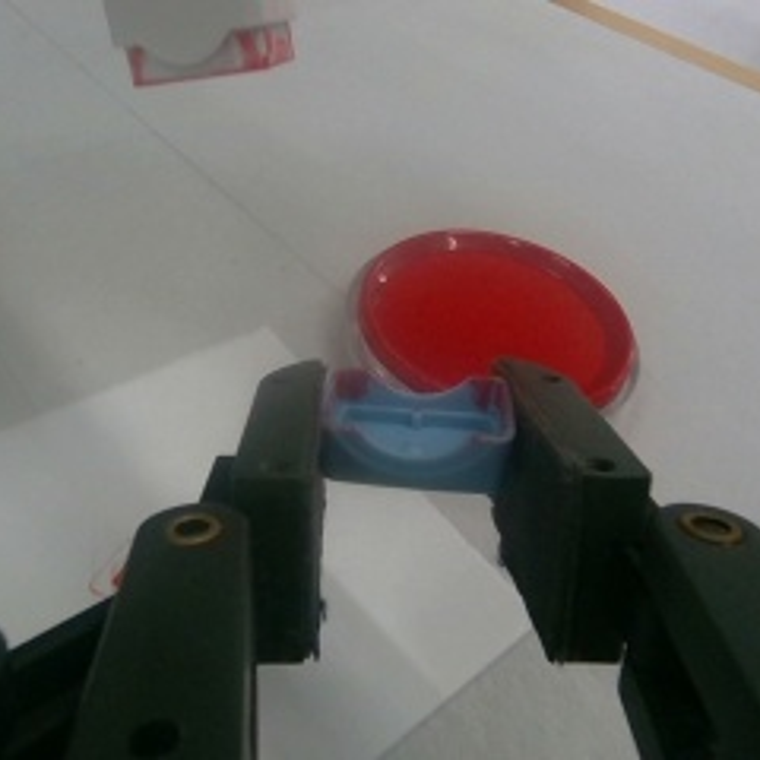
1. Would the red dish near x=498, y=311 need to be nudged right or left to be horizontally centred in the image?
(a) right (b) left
b
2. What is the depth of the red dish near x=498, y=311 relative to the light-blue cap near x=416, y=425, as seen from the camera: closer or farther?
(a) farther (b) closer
a
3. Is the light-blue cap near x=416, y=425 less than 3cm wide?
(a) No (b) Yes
b
